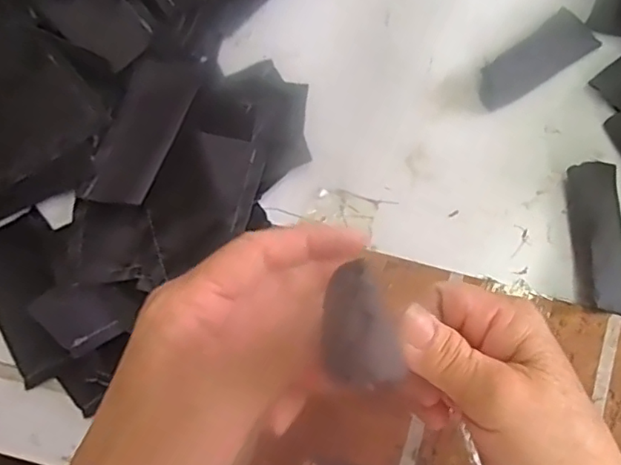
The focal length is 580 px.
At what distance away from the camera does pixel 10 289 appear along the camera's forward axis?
43.0 cm

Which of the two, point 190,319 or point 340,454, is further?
point 340,454

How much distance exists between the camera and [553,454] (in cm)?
19.2

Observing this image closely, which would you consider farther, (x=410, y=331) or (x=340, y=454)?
(x=340, y=454)

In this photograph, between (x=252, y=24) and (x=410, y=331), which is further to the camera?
(x=252, y=24)

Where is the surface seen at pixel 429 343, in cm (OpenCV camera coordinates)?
(4.7, 4.3, 21.5)

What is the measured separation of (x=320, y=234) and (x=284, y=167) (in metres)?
0.204

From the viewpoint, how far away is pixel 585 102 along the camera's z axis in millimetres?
411

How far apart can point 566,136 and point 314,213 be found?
0.194 meters

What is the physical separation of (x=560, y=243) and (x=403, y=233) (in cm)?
11.1

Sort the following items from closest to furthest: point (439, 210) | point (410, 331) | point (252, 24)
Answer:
point (410, 331), point (439, 210), point (252, 24)

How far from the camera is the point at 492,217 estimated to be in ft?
1.299

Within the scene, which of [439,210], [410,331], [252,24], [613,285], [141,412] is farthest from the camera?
[252,24]

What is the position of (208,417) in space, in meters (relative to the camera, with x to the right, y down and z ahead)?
(-0.031, 0.059, 0.189)

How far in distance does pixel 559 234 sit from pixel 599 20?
0.192m

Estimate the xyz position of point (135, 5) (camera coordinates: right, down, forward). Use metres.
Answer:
(-0.114, -0.155, 0.449)

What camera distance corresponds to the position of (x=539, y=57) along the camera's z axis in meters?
0.423

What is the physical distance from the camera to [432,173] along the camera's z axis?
416 mm

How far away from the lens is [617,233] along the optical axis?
1.174 ft

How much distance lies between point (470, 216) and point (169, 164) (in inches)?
8.23

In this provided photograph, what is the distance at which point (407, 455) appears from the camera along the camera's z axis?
13.35 inches

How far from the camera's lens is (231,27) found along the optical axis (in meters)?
0.475

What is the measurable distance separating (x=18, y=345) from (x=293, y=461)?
194 mm
